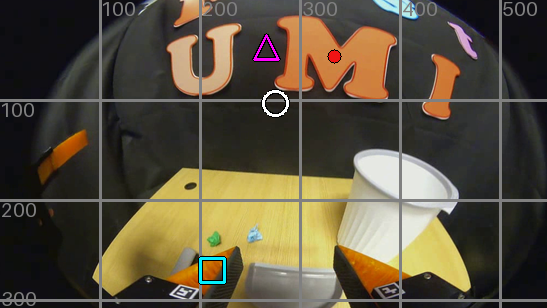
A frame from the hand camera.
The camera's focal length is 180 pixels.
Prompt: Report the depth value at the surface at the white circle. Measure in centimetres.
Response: 44.9 centimetres

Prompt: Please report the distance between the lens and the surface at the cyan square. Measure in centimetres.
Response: 8.5 centimetres

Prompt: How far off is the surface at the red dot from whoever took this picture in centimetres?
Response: 34.7 centimetres

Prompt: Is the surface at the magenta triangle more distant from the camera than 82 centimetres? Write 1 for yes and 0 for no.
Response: 0

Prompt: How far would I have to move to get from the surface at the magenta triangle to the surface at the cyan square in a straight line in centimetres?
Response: 49.1 centimetres

